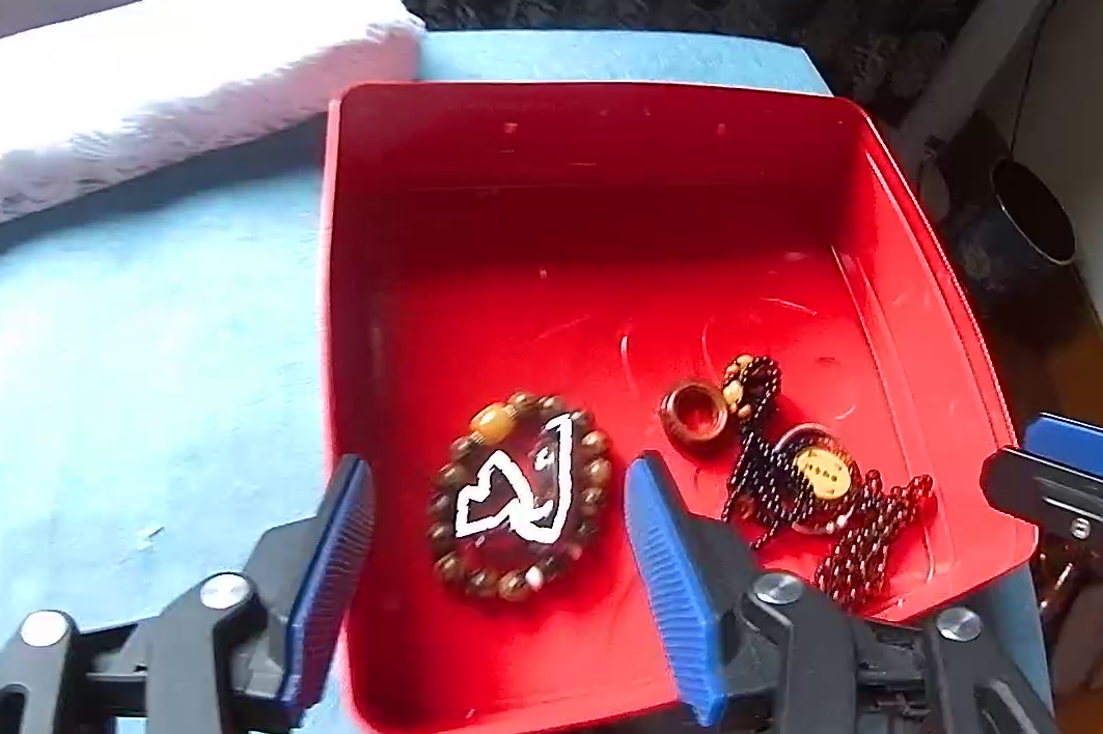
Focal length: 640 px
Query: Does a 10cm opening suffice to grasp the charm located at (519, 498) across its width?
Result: yes
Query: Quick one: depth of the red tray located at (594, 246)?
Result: ~29.1cm
